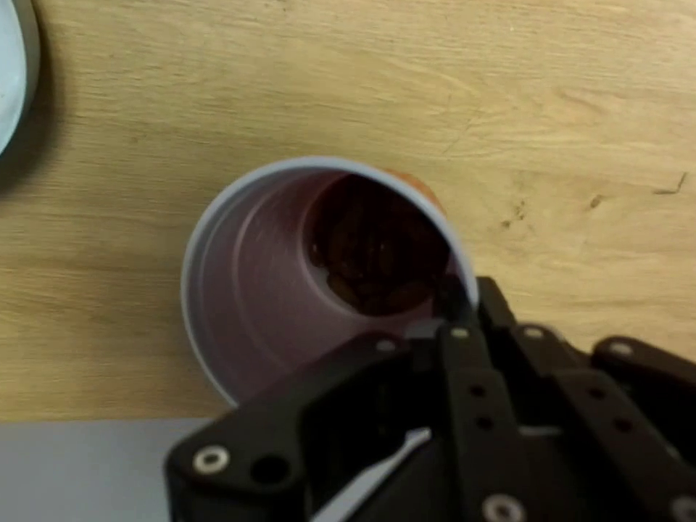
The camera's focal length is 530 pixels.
Question: Which object has the greater depth, point x=458, y=375 or point x=498, y=325?
Answer: point x=498, y=325

Question: Camera-to-point x=540, y=249 range?
Answer: about 0.464 meters

Question: From the camera, how far is point x=66, y=84?
Answer: about 0.328 meters

Question: Work out how far point x=562, y=40 is from the camera's viewpoint.
Answer: about 0.380 meters

Question: Is point x=122, y=407 in excess of 1 meter from the lens?
Answer: no

Question: Does the gap between the lens and point x=236, y=351 exceed 0.3 meters?
Answer: no

